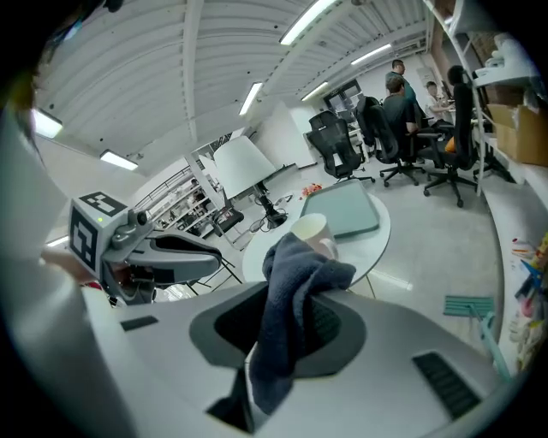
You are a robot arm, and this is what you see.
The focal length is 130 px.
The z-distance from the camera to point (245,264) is 40.3 centimeters.
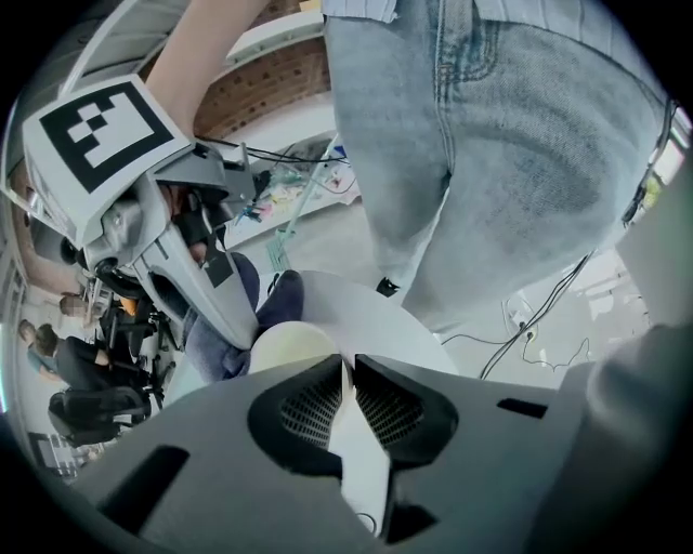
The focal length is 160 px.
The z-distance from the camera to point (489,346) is 66.9 centimeters.
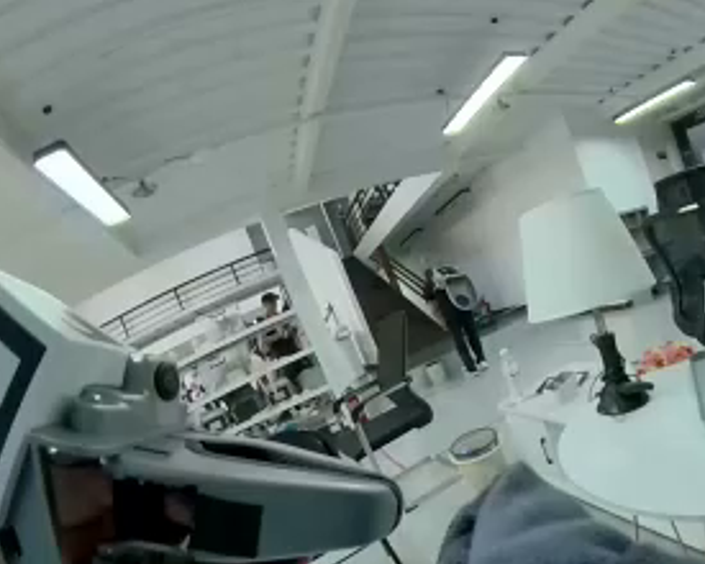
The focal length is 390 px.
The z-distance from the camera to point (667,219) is 140.5 centimeters.
